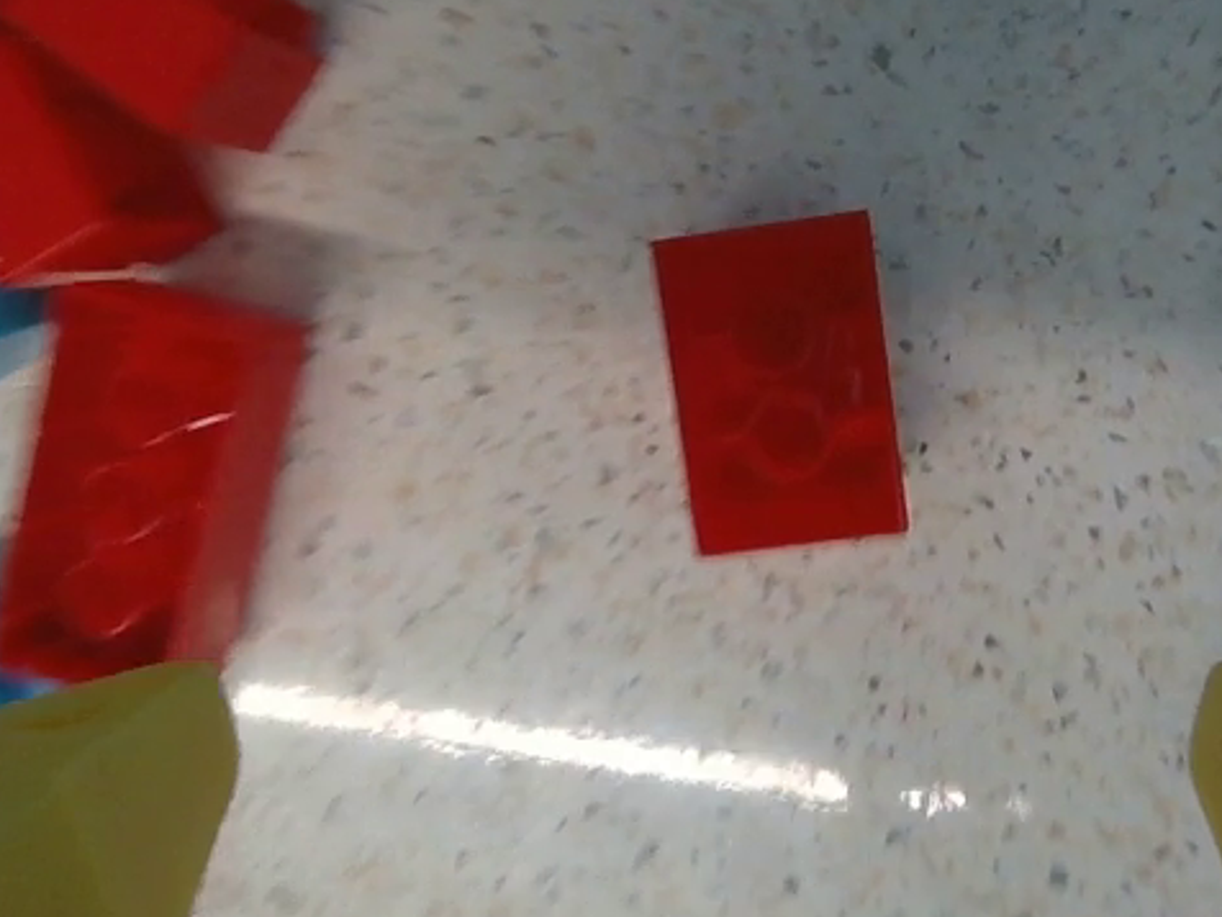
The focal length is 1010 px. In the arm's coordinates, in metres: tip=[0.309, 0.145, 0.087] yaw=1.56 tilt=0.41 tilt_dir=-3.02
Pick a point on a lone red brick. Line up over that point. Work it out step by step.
Lone red brick: pixel (779, 384)
Spot straight below the gripper: (728, 548)
Gap right in the image ≈ 0.007 m
Gap up in the image ≈ 0.025 m
Image right, in the arm's axes = (cos(yaw), sin(yaw)) = (cos(1.56), sin(1.56)) = (0.011, 1.000)
Image up, in the arm's axes = (-sin(yaw), cos(yaw)) = (-1.000, 0.011)
Move = gap right · image right + gap up · image up = 0.007 · (0.011, 1.000) + 0.025 · (-1.000, 0.011) = (-0.025, 0.007) m
Target = tip + move = (0.309, 0.145) + (-0.025, 0.007) = (0.284, 0.152) m
Length of the move = √((-0.025)² + 0.007²) = 0.026 m
Lined up before moving (within 0.02 m)? 0.026 ≥ 0.02, so no
